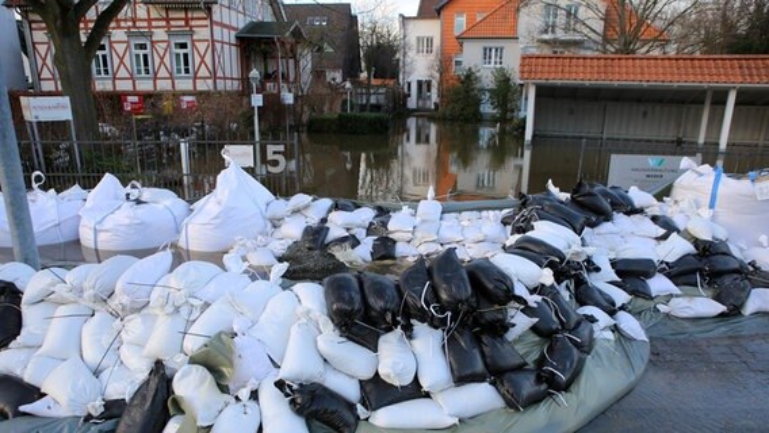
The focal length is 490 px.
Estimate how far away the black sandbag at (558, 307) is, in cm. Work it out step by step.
Opposite edges: (542, 285), (576, 327)
Real size: about 33.1 cm
Apparent size = sqrt((576 - 542)^2 + (327 - 285)^2) = 54 px
Depth = focal length * real size / apparent size = 490 * 33.1 / 54 = 300.4 cm
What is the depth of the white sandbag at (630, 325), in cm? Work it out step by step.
Opposite edges: (616, 312), (647, 341)
Real size: about 27.3 cm
Apparent size = sqrt((647 - 616)^2 + (341 - 312)^2) = 42 px
Depth = focal length * real size / apparent size = 490 * 27.3 / 42 = 318.5 cm
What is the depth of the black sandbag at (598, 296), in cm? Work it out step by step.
Opposite edges: (574, 285), (617, 310)
Real size: about 33.8 cm
Apparent size = sqrt((617 - 574)^2 + (310 - 285)^2) = 50 px
Depth = focal length * real size / apparent size = 490 * 33.8 / 50 = 331.2 cm
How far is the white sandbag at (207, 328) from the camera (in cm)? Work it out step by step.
Opposite edges: (182, 344), (238, 313)
Real size: about 32.6 cm
Apparent size = sqrt((238 - 182)^2 + (344 - 313)^2) = 64 px
Depth = focal length * real size / apparent size = 490 * 32.6 / 64 = 249.6 cm
